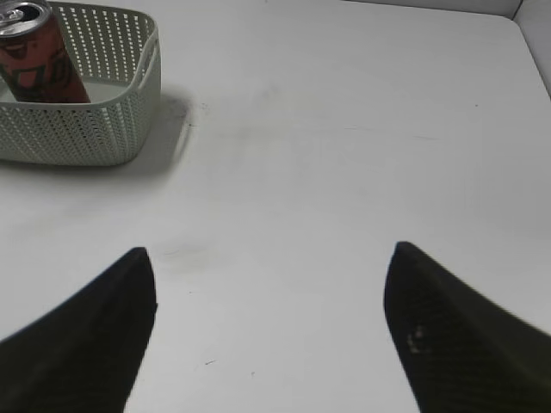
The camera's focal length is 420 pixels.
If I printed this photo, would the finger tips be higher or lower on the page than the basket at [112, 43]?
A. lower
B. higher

A.

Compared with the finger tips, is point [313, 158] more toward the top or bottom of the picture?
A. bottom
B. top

B.

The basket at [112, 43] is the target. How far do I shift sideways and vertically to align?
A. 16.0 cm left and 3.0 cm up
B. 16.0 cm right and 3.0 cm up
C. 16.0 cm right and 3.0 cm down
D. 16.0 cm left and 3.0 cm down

A.

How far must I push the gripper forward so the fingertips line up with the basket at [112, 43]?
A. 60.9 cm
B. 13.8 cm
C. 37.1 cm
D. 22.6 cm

C.

